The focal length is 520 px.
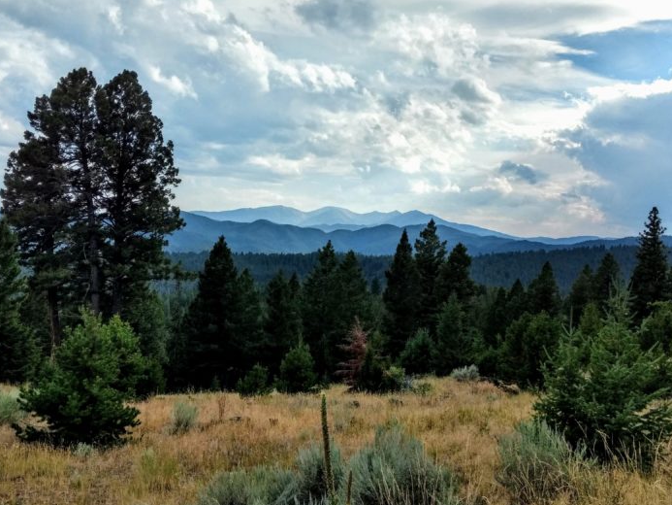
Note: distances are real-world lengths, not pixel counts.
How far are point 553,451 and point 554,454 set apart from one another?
97mm

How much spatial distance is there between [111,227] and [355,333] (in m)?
13.7

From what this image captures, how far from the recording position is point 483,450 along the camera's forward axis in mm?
8026

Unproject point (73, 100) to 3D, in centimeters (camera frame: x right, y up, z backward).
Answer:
(-1205, 694, -2234)

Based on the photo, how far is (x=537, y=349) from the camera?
2095cm

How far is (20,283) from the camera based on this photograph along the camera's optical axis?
22.7 m

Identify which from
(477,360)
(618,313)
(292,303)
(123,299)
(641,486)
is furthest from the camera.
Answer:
(292,303)

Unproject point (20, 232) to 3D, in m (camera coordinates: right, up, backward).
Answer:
(-15.17, 0.94, -23.64)

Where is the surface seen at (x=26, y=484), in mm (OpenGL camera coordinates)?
(-4124, -3069, -6774)

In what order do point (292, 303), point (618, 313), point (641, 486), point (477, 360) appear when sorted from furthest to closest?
point (292, 303)
point (477, 360)
point (618, 313)
point (641, 486)

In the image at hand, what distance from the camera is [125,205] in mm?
23294

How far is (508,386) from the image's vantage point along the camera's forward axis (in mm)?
22263

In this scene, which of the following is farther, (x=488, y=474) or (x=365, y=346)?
(x=365, y=346)

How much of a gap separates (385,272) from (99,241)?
30.7 metres

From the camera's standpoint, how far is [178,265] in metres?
23.8

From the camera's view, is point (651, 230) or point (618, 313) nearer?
point (618, 313)

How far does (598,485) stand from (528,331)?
16.8 meters

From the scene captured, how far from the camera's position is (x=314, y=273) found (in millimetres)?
47827

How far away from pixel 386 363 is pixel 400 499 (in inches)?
788

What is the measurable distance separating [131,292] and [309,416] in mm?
13867

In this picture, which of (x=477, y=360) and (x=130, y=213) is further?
(x=477, y=360)

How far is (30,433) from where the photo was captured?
8922mm

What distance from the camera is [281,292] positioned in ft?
131
